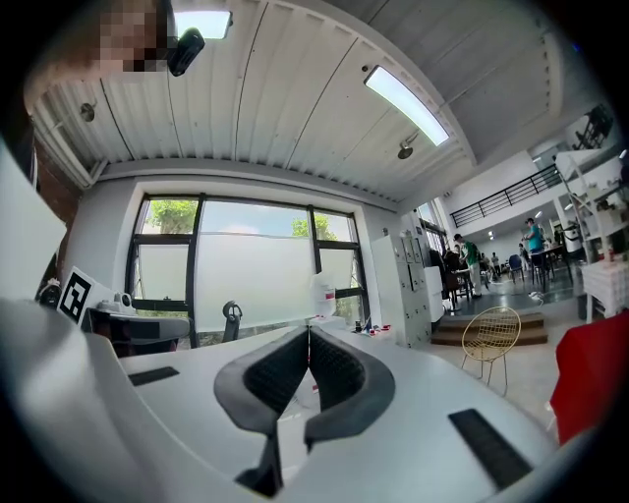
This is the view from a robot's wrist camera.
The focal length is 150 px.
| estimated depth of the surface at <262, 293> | 1.81 m |
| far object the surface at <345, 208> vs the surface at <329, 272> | the surface at <345, 208> |
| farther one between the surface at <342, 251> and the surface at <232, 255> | the surface at <342, 251> |
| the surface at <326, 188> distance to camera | 2.17 m |
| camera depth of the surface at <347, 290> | 2.33 m |
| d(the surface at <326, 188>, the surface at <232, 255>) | 1.66 m |
